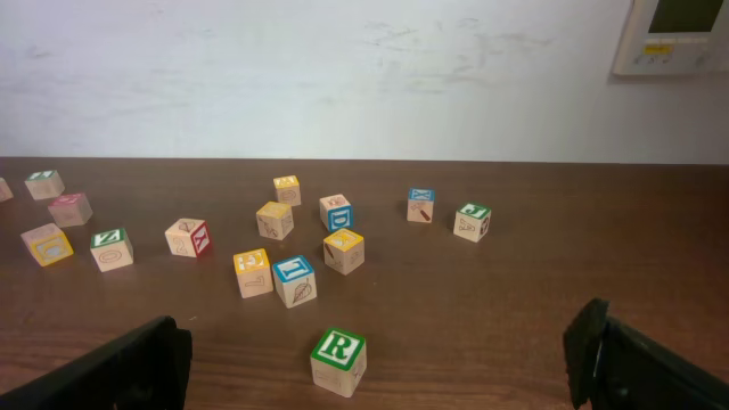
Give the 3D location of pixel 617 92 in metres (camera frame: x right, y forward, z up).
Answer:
(0.389, 0.555, 0.168)

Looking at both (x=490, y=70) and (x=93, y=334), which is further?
(x=490, y=70)

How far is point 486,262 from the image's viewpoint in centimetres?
38.8

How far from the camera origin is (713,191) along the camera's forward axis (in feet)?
1.692

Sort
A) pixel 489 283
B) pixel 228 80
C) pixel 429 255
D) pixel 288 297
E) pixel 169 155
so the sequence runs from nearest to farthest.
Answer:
1. pixel 288 297
2. pixel 489 283
3. pixel 429 255
4. pixel 228 80
5. pixel 169 155

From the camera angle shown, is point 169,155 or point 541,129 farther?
point 169,155

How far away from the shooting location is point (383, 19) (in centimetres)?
52.4

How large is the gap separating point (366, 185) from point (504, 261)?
231mm

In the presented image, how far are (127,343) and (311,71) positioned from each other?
544mm

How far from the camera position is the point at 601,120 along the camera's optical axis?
577 millimetres

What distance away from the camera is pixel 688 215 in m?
0.463

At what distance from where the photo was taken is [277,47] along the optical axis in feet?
1.804

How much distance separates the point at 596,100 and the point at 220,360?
0.613 metres

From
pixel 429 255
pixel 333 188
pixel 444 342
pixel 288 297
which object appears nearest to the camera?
pixel 444 342

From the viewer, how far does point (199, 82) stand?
58.2 centimetres

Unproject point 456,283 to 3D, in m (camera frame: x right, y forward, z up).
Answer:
(0.093, 0.360, -0.077)

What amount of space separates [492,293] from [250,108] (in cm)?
46.2

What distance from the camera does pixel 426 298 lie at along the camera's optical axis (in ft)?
1.123

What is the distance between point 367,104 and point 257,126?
186mm

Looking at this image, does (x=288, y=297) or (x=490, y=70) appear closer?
(x=288, y=297)

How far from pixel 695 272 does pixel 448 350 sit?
0.283 metres

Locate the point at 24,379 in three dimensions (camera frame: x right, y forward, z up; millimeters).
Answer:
(-253, 276, -132)

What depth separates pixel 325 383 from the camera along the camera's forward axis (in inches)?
10.32
